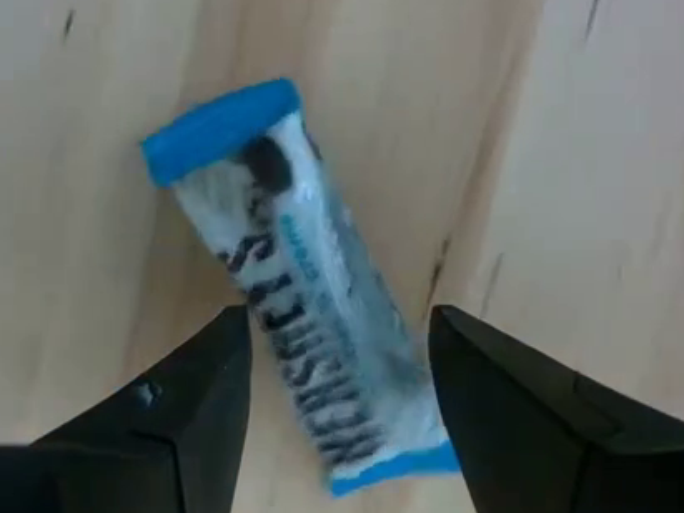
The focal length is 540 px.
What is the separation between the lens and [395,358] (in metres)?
0.11

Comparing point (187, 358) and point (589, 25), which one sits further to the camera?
point (589, 25)

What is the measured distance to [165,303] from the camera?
117mm

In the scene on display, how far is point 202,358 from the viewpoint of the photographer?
0.259ft

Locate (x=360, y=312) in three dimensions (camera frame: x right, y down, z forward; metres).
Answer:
(0.003, 0.011, 0.104)

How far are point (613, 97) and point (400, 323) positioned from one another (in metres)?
0.07

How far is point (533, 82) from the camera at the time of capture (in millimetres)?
120

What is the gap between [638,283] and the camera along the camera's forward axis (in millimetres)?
126

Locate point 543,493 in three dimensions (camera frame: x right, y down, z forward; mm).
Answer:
(25, 30, 71)

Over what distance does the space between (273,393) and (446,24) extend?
3.51 inches

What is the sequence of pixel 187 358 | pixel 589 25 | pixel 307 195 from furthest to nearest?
1. pixel 589 25
2. pixel 307 195
3. pixel 187 358

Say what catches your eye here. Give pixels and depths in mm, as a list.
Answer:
- bar [298, 287]: 103 mm

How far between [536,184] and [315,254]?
0.05m

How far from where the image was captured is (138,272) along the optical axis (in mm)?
116

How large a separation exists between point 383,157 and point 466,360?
4.9 cm

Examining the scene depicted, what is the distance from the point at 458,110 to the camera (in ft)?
0.39

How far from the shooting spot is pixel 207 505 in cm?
7.2
